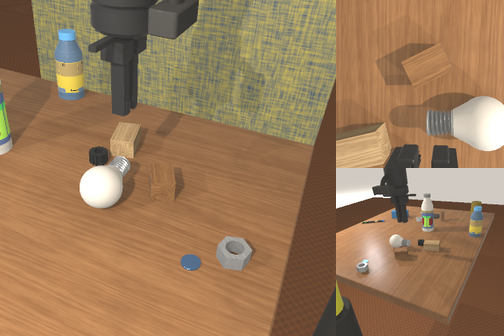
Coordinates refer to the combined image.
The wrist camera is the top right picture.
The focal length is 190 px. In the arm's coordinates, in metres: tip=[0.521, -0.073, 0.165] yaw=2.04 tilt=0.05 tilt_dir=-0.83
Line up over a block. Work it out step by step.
Block: pixel (427, 65)
Where the gripper would land: (440, 106)
Error right in the image ~ -0.010 m
Error up in the image ~ 0.048 m
Image right, in the arm's axes = (cos(yaw), sin(yaw)) = (cos(2.04), sin(2.04)) = (-0.452, 0.892)
Image up, in the arm's axes = (-sin(yaw), cos(yaw)) = (-0.892, -0.452)
Move = error right * image right + error up * image up = -0.010 * (-0.452, 0.892) + 0.048 * (-0.892, -0.452) = (-0.038, -0.031) m
Target = tip + move = (0.521, -0.073) + (-0.038, -0.031) = (0.483, -0.104) m
Length of the move = sqrt((-0.038)**2 + (-0.031)**2) = 0.049 m
Lined up already (within 0.02 m)? 0.049 >= 0.02, so no
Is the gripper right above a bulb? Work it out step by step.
Bulb: pixel (474, 123)
Where the gripper would land: (440, 106)
Error right in the image ~ 0.034 m
Error up in the image ~ -0.002 m
Image right, in the arm's axes = (cos(yaw), sin(yaw)) = (cos(2.04), sin(2.04)) = (-0.452, 0.892)
Image up, in the arm's axes = (-sin(yaw), cos(yaw)) = (-0.892, -0.452)
Move = error right * image right + error up * image up = 0.034 * (-0.452, 0.892) + (-0.002) * (-0.892, -0.452) = (-0.014, 0.031) m
Target = tip + move = (0.521, -0.073) + (-0.014, 0.031) = (0.507, -0.042) m
Length of the move = sqrt((-0.014)**2 + 0.031**2) = 0.034 m
Lined up (within 0.02 m)? 0.034 >= 0.02, so no
